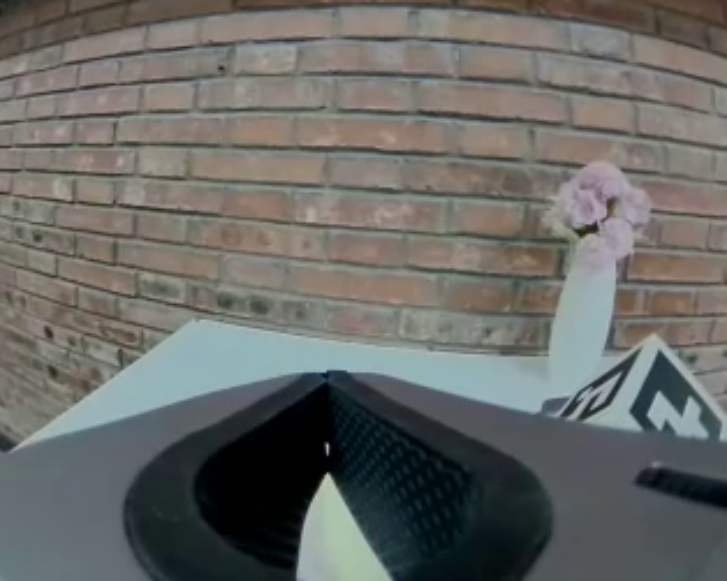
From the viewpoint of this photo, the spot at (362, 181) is 0.499 m away.
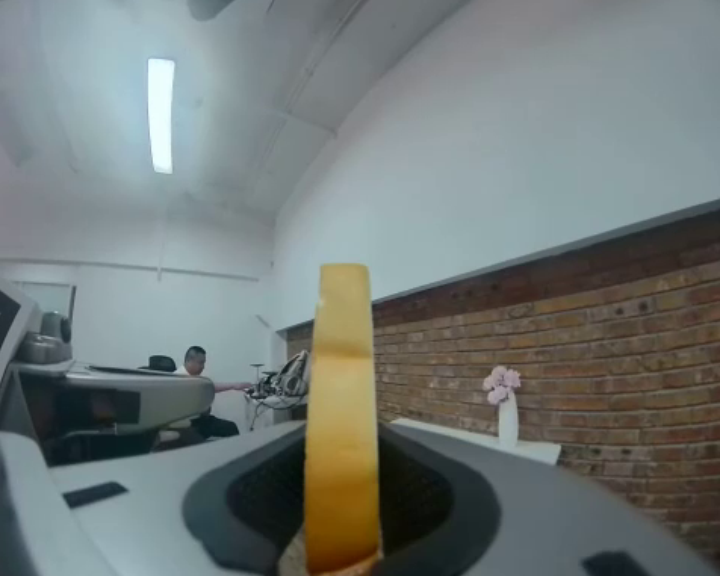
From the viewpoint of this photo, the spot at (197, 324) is 2.155 m away.
